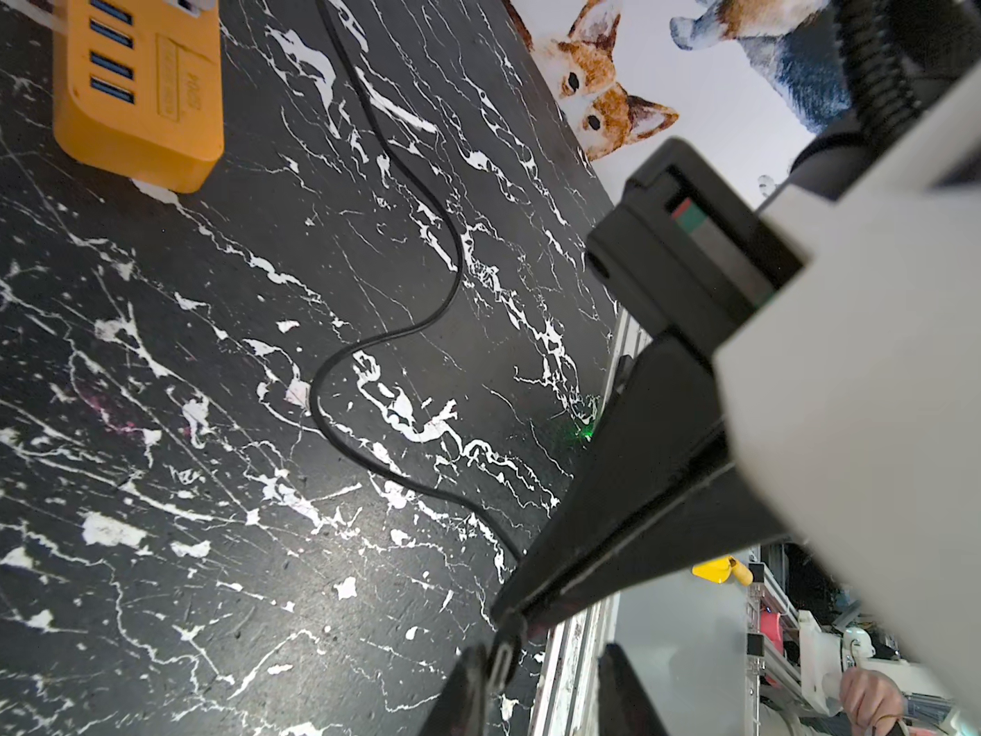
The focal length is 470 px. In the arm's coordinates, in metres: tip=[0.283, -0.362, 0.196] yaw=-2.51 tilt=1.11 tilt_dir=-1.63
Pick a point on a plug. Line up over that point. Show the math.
Plug: pixel (507, 659)
Going straight down, the gripper lands at: (215, 611)
Error right in the picture: about 0.007 m
Error up in the picture: about -0.001 m
Picture right, in the arm's axes = (cos(yaw), sin(yaw)) = (cos(-2.51), sin(-2.51)) = (-0.807, -0.590)
Picture up, in the arm's axes = (-sin(yaw), cos(yaw)) = (0.590, -0.807)
Move = error right * picture right + error up * picture up = 0.007 * (-0.807, -0.590) + (-0.001) * (0.590, -0.807) = (-0.006, -0.003) m
New position = tip + move = (0.283, -0.362) + (-0.006, -0.003) = (0.277, -0.365) m
Length of the move = sqrt((-0.006)^2 + (-0.003)^2) = 0.007 m
Lined up before the move (within 0.02 m)? 0.007 < 0.02, so yes
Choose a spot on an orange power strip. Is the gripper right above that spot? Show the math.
Orange power strip: pixel (139, 85)
Going straight down, the gripper lands at: (215, 611)
Error right in the picture: about -0.071 m
Error up in the picture: about 0.187 m
Picture right, in the arm's axes = (cos(yaw), sin(yaw)) = (cos(-2.51), sin(-2.51)) = (-0.807, -0.590)
Picture up, in the arm's axes = (-sin(yaw), cos(yaw)) = (0.590, -0.807)
Move = error right * picture right + error up * picture up = -0.071 * (-0.807, -0.590) + 0.187 * (0.590, -0.807) = (0.168, -0.109) m
New position = tip + move = (0.283, -0.362) + (0.168, -0.109) = (0.451, -0.471) m
Length of the move = sqrt(0.168^2 + (-0.109)^2) = 0.200 m
Lined up (within 0.02 m)? 0.200 >= 0.02, so no
